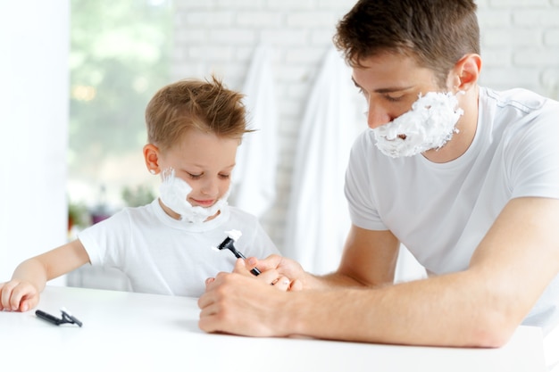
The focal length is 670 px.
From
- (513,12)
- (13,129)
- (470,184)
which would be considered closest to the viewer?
(470,184)

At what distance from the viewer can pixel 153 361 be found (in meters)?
0.84

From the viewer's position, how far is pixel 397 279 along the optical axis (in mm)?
2635

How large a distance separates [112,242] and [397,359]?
2.70ft

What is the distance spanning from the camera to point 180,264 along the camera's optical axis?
150 centimetres

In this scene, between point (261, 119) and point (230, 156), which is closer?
point (230, 156)

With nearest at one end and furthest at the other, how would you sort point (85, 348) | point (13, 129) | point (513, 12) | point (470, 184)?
point (85, 348)
point (470, 184)
point (13, 129)
point (513, 12)

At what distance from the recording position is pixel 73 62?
365cm

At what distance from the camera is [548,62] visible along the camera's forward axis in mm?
2625

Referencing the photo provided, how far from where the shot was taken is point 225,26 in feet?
9.75

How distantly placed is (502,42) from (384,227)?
1.44 m

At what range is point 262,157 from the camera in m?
2.85

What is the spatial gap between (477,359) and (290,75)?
2159mm

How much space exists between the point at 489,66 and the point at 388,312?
2006 millimetres

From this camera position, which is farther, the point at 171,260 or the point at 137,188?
the point at 137,188

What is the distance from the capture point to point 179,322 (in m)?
1.04

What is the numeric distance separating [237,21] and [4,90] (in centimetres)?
123

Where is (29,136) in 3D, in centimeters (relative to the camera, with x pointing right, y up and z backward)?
(-78, 16, -211)

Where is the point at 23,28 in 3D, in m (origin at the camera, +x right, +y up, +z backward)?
(-0.79, 0.49, -2.06)

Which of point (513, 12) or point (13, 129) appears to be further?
point (513, 12)

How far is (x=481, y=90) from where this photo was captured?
138 cm

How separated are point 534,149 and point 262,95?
5.95ft

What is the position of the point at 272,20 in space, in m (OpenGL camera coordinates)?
(-0.03, 0.71, -2.90)
